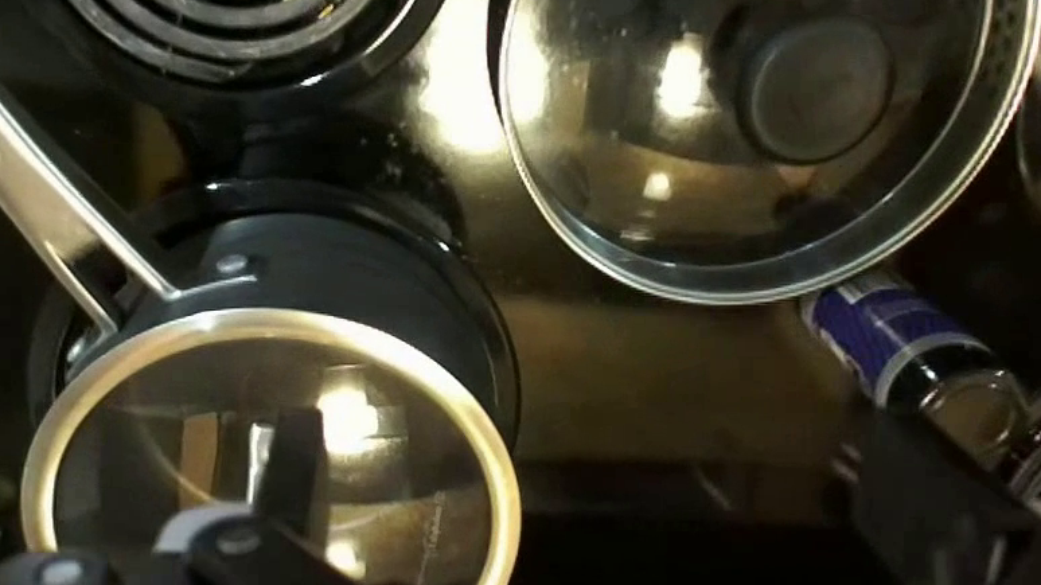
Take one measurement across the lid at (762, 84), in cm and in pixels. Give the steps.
True size ~ 20.9 cm
Opposite edges: (499, 84), (1024, 84)
Apparent size = 1024 - 499 = 525 px
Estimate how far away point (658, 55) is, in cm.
38.0
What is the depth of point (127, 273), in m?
0.34
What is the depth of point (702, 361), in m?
0.49
